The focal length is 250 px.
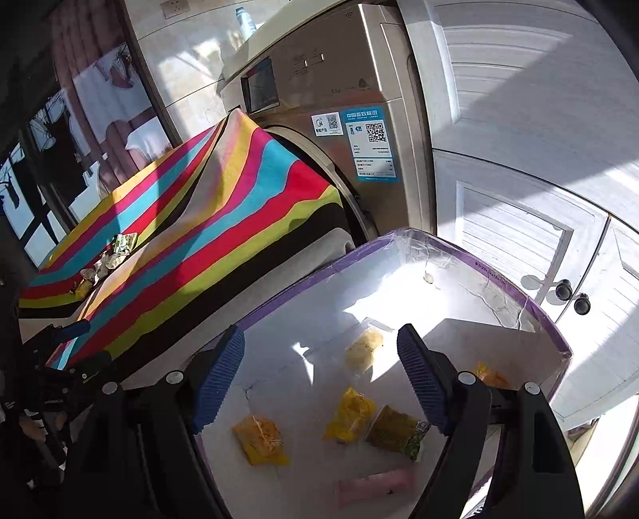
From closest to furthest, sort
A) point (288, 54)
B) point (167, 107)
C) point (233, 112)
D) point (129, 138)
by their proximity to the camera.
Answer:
point (288, 54)
point (233, 112)
point (167, 107)
point (129, 138)

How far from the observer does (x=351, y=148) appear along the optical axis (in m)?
0.323

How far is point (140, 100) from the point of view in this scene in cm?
61.5

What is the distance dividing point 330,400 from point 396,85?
0.386 m

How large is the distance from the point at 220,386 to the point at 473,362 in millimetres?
269

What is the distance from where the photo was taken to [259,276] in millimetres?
243

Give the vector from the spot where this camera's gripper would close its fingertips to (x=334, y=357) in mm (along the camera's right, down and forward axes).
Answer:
(15, 83, 175)

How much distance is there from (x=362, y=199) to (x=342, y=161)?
0.222 ft

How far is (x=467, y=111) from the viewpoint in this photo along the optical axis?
0.218 metres

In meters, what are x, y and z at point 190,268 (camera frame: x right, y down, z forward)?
(-0.182, 0.004, 0.306)

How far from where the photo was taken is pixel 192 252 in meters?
0.340

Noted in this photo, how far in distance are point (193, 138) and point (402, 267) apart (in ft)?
2.267

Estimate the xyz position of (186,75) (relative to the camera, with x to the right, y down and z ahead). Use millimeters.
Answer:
(-426, -600, 511)

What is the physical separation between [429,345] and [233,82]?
68.1 cm

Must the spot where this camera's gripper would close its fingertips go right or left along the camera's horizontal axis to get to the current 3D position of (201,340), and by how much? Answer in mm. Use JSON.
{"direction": "left", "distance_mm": 122}

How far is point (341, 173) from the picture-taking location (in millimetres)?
368

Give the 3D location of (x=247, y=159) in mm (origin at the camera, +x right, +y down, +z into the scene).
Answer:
(-133, -189, 396)

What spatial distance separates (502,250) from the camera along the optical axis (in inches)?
11.68

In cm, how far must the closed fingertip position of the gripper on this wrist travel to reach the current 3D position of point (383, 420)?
16.8

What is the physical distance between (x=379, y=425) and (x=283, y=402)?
125mm

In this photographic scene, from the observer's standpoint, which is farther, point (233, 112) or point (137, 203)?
point (137, 203)

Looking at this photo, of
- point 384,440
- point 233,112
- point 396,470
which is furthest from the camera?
point 233,112

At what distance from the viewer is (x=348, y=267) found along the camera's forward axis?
0.280m

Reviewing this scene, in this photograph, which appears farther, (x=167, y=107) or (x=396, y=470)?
(x=167, y=107)

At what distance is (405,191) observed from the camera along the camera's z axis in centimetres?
31.7

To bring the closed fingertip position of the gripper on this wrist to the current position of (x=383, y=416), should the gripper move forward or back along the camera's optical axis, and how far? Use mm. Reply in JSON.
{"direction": "forward", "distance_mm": 92}

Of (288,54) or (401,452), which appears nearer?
(401,452)
